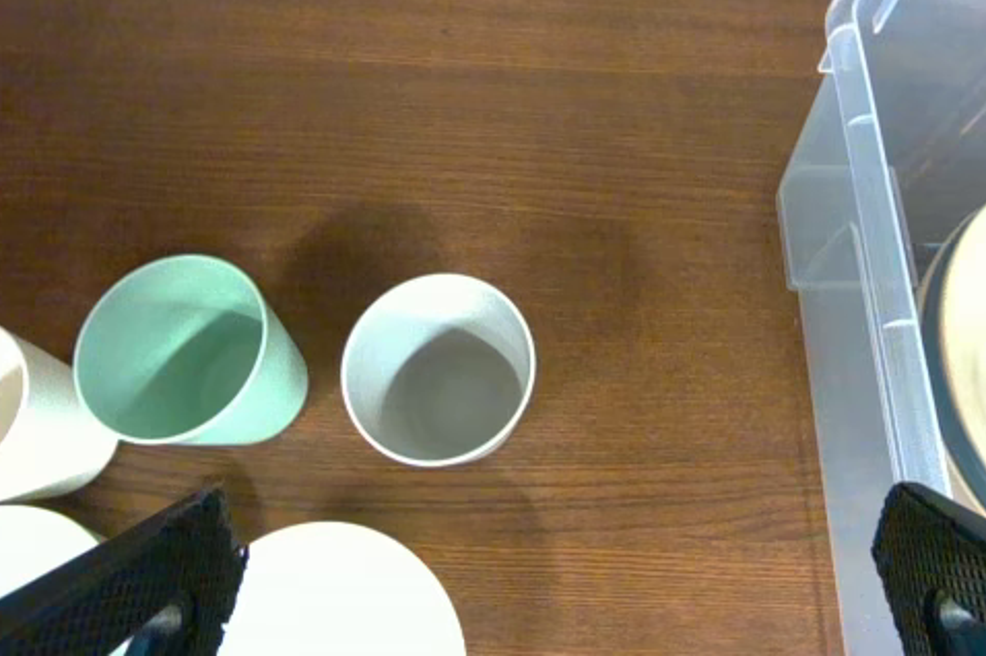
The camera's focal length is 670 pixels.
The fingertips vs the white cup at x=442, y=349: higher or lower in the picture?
Lower.
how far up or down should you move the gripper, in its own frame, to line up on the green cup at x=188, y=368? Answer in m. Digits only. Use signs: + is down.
0.11
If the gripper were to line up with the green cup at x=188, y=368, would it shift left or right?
left
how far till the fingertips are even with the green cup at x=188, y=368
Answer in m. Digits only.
0.21
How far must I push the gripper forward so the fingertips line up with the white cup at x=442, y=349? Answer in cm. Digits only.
23
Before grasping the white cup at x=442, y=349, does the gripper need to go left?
Yes.
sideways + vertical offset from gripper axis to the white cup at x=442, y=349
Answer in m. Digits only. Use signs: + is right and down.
(-0.06, 0.11)
